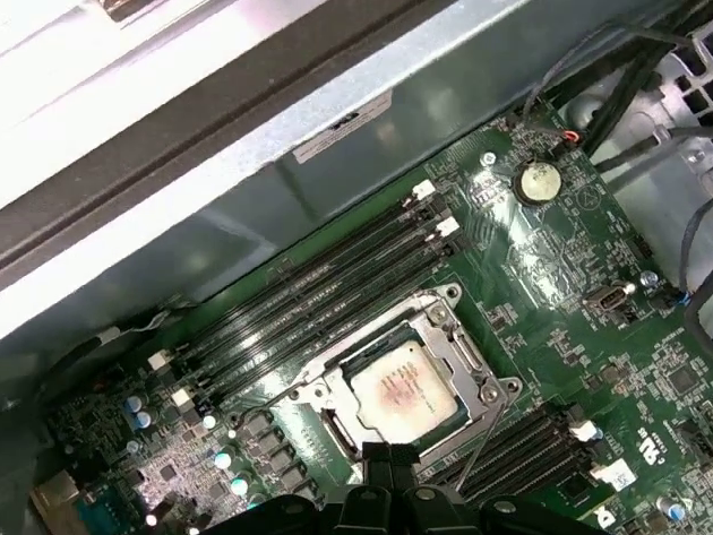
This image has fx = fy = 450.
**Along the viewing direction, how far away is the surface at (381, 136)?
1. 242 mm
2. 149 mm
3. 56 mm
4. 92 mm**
2.

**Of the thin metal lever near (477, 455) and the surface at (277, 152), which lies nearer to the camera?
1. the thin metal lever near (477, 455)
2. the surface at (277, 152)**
2.

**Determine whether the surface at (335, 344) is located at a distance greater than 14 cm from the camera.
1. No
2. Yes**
2.

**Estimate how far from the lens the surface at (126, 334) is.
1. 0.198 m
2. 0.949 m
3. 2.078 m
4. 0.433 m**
1.

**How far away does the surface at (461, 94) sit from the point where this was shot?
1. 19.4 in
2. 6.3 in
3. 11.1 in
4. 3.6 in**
2.

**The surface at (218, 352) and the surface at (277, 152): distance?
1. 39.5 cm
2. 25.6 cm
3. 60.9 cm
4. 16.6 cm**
4.

